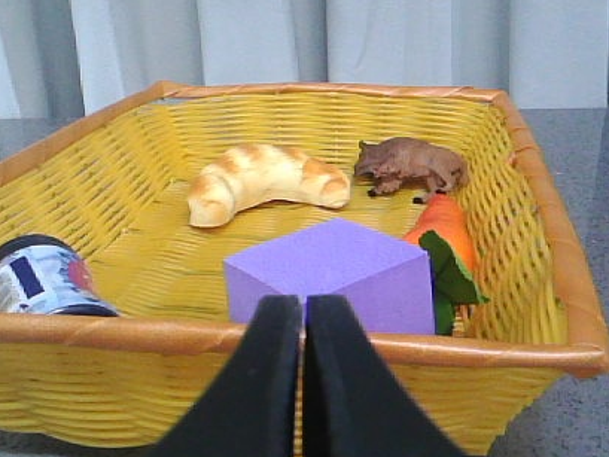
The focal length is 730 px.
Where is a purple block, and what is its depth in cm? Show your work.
Location: (338, 255)
Endpoints: (225, 264), (430, 280)
Apparent size = sqrt((430 - 225)^2 + (280 - 264)^2) = 206 px
Actual size ≈ 8.2 cm
Depth = focal length * actual size / apparent size = 730 * 8.2 / 206 = 29.1 cm
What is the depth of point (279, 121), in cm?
58.3
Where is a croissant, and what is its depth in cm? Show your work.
Location: (255, 173)
Endpoints: (189, 192), (338, 169)
Apparent size = sqrt((338 - 189)^2 + (192 - 169)^2) = 151 px
Actual size ≈ 10.4 cm
Depth = focal length * actual size / apparent size = 730 * 10.4 / 151 = 50.3 cm
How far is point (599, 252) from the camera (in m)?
0.44
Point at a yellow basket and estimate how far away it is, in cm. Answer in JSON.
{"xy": [103, 186], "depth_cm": 47.0}
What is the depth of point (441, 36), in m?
0.73
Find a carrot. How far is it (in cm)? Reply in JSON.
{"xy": [444, 216], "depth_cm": 38.2}
